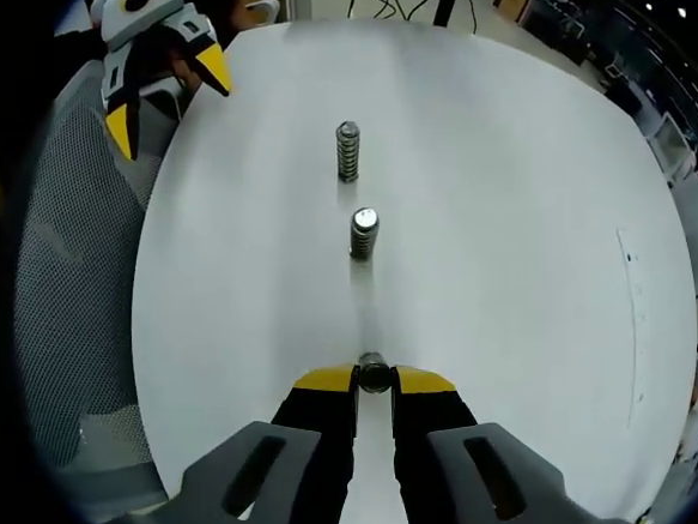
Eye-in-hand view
range to the spot at column 469, row 144 = 21.7 centimeters.
measured depth of the spot at column 382, row 369 = 11.7 centimeters.
depth reading for the spot at column 520, row 235 = 19.1 centimeters.
Distance (the spot at column 469, row 144, the spot at column 280, row 378) = 27.0 centimeters.
the spot at column 244, row 162 camera range = 20.9 centimeters.
the spot at column 316, row 283 depth estimate = 17.9 centimeters.
